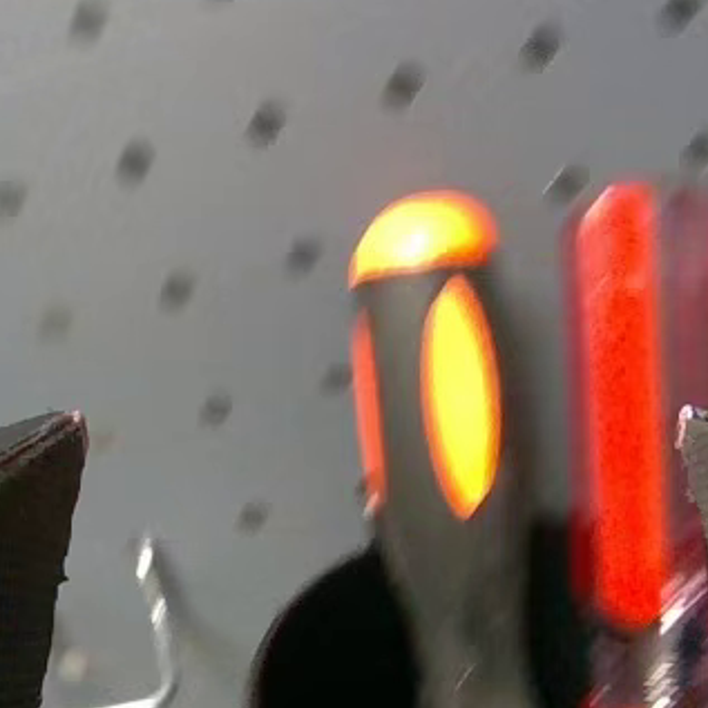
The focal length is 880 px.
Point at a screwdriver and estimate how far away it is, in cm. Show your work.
Location: (434, 436)
Edges: (366, 497), (517, 481)
Size in the image = √((517 − 366)² + (497 − 481)²) = 152 px
Physical size ≈ 2.6 cm
Distance = focal length × physical size ÷ size in the image = 880 × 2.6 ÷ 152 = 15.1 cm
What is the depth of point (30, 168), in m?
0.179
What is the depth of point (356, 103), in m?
0.174
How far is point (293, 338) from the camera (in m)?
0.189
